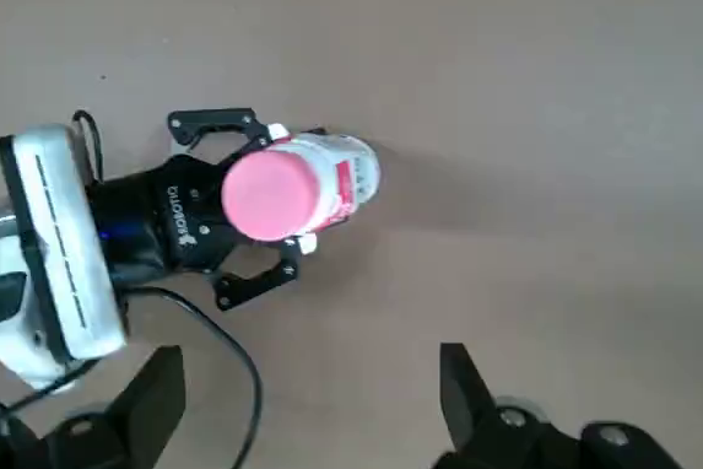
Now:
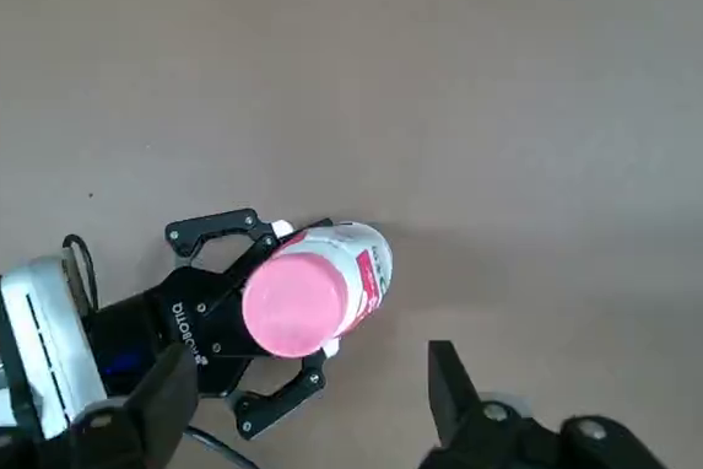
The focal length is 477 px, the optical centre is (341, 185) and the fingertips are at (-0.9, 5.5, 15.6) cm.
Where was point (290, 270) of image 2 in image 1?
[269, 163]
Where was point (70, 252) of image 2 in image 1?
[79, 126]
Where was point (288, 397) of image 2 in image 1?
[264, 281]
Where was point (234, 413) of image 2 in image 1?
[215, 288]
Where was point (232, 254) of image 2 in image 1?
[227, 149]
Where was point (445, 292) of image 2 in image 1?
[427, 214]
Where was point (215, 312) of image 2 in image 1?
[206, 199]
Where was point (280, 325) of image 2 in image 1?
[253, 212]
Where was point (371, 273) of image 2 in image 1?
[348, 181]
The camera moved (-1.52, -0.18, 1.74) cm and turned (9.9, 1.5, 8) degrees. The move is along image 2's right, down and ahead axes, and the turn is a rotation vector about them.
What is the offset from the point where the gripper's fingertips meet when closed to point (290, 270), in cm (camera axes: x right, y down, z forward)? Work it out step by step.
In image 1: (269, 163)
Lens distortion: small
With the camera's turn undone = (269, 163) rotated by (-9.9, -1.5, -8) degrees = (259, 257)
Parallax in x = 259 - 290 = -31 px
Pixels from centre = 259 - 341 = -82 px
Depth = (focal length * move right - pixels from centre * move ahead) / parallax = (477 * (-1.52) - (-82) * 1.74) / (-31) = (-725.04 - (-142.68)) / (-31) = -582.36 / (-31) = 18.8 cm
Right of the camera = (x - centre x) * depth / focal length = (290 - 341) * 18.8 / 477 = -2.0 cm
Down from the camera = (y - centre y) * depth / focal length = (270 - 185) * 18.8 / 477 = 3.4 cm
Offset = (right, down, depth) - fingertips = (-2.0, 3.4, 18.8) - (-0.9, 5.5, 15.6) = (-1.1, -2.1, 3.2) cm
If I closed now, would that point be between the fingertips? no
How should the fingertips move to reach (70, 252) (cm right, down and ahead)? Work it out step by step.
In image 1: (79, 126)
Lens distortion: small
With the camera's turn undone = (79, 126) rotated by (-9.9, -1.5, -8) degrees = (62, 247)
Parallax in x = 62 - 70 = -8 px, too small to triangulate
Depth by eye ≈ 30.5 cm
Right of the camera ≈ -17.5 cm
Down from the camera ≈ 4.3 cm
Offset = (right, down, depth) - fingertips = (-17.5, 4.3, 30.5) - (-0.9, 5.5, 15.6) = (-16.6, -1.2, 14.9) cm
If I closed now, would that point be between the fingertips? no
